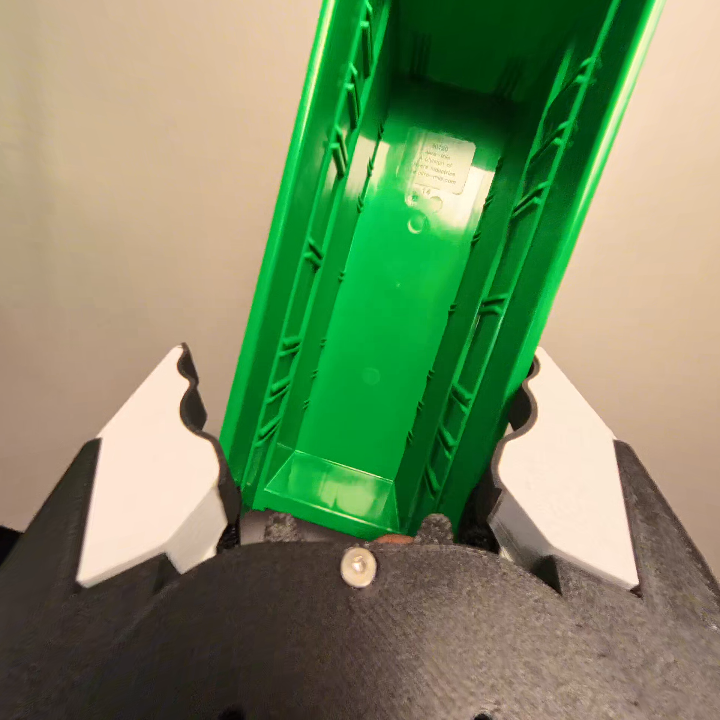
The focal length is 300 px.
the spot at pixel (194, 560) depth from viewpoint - 6.2 cm
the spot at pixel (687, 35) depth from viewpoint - 17.6 cm
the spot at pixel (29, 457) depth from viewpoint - 24.7 cm
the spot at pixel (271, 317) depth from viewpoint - 11.9 cm
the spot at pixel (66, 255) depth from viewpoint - 22.3 cm
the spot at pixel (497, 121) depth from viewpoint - 17.0 cm
